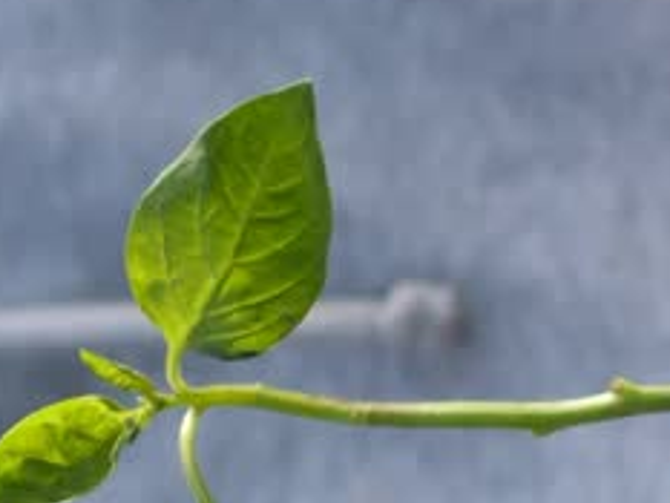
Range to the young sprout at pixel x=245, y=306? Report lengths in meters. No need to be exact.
about 0.48 meters

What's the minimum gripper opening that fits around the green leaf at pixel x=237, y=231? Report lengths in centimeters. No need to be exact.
about 3 centimeters

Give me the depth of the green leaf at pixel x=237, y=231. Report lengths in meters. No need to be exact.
about 0.47 meters

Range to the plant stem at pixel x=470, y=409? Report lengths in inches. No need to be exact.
about 20 inches

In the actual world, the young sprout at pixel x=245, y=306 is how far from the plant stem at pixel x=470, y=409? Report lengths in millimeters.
about 49 millimeters

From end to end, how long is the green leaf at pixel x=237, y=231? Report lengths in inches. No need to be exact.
about 2 inches

